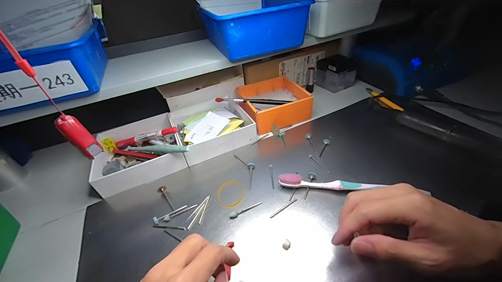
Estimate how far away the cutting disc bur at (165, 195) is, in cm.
30.6
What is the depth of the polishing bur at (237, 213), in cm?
28.0
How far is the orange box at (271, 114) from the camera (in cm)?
44.7
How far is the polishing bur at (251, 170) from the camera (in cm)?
32.4
